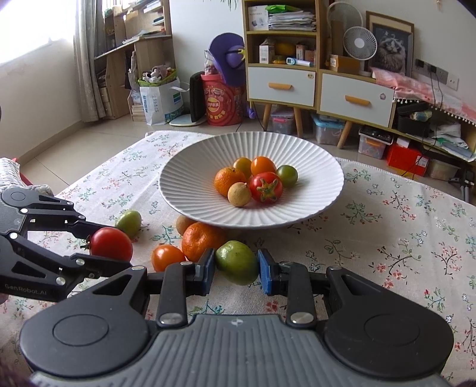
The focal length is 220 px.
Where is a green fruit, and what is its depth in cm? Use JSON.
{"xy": [237, 262], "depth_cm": 12.8}
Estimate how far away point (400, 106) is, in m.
0.722
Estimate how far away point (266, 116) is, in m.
1.162
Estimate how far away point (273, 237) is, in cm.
21.6
